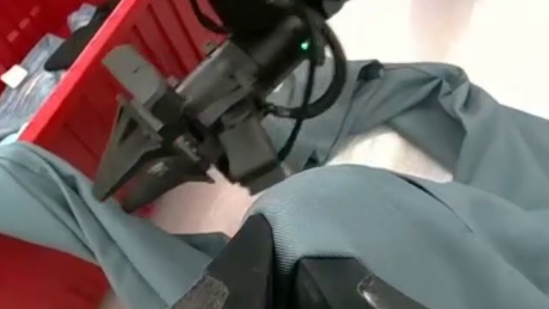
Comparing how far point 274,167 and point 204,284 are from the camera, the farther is point 274,167.
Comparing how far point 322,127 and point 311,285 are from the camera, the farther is point 322,127.
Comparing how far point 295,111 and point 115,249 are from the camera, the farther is point 295,111.
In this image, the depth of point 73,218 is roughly 0.315 metres.
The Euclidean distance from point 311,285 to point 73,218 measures 0.284 metres.
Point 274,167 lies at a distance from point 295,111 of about 0.070 metres.
